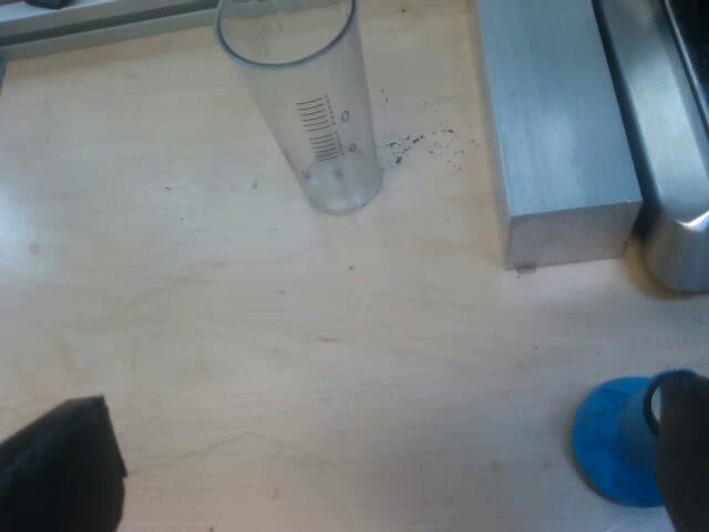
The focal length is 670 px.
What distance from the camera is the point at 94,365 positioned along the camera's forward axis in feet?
1.058

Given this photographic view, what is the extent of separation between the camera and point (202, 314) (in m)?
0.325

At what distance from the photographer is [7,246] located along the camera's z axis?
1.178ft

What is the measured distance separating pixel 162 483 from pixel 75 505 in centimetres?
20.0

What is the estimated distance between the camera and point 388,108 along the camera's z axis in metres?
0.358

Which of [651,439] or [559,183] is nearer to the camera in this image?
[651,439]

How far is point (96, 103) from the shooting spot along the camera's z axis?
0.390 meters

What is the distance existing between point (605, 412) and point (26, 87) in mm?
368

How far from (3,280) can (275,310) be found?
0.484ft

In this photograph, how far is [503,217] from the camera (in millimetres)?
291

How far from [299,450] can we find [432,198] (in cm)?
13.6

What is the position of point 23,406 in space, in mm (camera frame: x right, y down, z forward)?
(-160, 58, 319)

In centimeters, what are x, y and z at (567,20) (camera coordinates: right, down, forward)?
(9.0, -11.6, 29.9)

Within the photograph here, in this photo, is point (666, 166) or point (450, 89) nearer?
point (666, 166)

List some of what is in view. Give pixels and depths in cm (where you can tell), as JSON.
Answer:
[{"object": "blue tamper", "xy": [615, 444], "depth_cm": 25.9}, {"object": "bare wooden table", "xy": [277, 333], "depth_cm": 31.5}, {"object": "metal block", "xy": [553, 133], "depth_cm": 27.7}, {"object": "measuring glass", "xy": [317, 112]}]

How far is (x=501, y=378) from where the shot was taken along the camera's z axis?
0.953ft

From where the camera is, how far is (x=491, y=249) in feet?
1.036

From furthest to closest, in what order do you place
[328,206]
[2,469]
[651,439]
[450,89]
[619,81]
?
[450,89] > [328,206] > [619,81] > [651,439] > [2,469]
